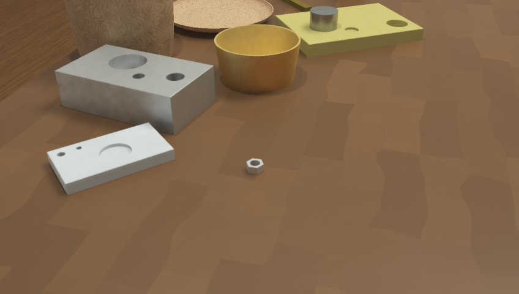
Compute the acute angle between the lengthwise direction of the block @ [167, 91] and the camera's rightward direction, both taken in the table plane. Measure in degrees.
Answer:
26
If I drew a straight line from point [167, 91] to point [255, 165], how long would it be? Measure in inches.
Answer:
4
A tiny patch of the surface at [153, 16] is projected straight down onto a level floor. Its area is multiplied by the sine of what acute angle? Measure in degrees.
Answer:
3
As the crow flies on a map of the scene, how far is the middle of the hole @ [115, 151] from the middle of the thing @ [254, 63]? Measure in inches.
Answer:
8
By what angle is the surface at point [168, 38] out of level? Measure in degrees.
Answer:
84
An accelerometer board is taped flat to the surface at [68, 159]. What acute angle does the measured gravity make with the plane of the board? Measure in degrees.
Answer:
90
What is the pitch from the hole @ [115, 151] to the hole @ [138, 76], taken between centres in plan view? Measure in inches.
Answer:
4
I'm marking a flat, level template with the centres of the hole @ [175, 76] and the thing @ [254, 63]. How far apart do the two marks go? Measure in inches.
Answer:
4
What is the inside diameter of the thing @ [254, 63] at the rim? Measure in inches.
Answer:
4
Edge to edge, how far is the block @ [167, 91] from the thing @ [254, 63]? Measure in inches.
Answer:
1
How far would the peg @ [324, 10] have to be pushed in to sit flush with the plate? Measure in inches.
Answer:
1
